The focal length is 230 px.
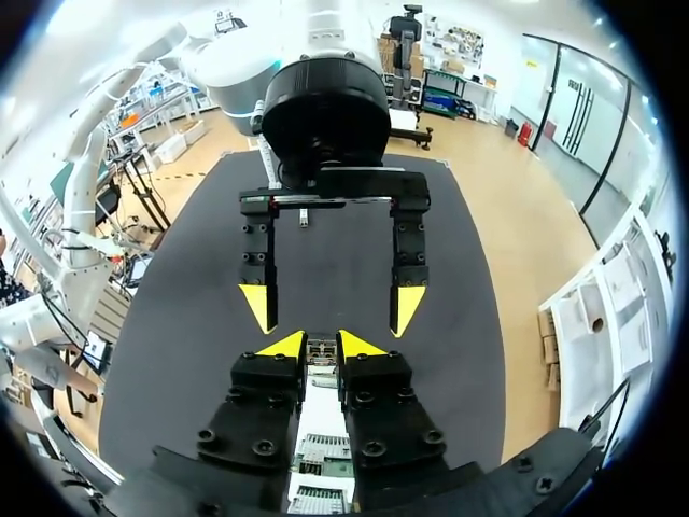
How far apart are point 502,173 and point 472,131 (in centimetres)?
110.6

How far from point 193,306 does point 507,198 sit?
238.5 cm

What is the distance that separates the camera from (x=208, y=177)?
548mm

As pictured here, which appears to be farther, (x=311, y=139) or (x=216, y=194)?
(x=216, y=194)

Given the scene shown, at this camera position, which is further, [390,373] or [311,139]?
[311,139]

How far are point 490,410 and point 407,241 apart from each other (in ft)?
1.012

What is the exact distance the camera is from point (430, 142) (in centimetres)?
217.5

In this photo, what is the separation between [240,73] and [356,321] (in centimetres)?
35.5

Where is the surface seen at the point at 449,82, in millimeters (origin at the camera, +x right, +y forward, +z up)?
(2036, 2662, 2866)

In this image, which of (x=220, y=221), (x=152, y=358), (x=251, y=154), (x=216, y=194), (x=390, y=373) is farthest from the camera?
(x=251, y=154)

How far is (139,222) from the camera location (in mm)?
1628

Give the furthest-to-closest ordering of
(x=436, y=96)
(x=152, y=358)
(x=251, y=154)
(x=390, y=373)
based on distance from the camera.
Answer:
(x=436, y=96) > (x=251, y=154) > (x=152, y=358) > (x=390, y=373)

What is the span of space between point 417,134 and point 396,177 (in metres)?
2.309

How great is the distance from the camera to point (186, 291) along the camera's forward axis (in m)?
0.341

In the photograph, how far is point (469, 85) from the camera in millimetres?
2694

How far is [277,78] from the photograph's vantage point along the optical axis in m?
0.086

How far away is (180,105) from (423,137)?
477.5cm

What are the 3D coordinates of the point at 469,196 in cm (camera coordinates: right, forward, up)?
(118.4, 162.0, 45.9)

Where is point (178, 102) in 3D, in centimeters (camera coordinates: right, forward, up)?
(-323.7, 326.7, 316.7)

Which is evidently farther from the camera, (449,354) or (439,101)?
(439,101)

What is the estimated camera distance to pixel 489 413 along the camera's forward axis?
0.204 m

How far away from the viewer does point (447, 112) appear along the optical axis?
271.9cm

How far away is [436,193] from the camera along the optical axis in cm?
48.0
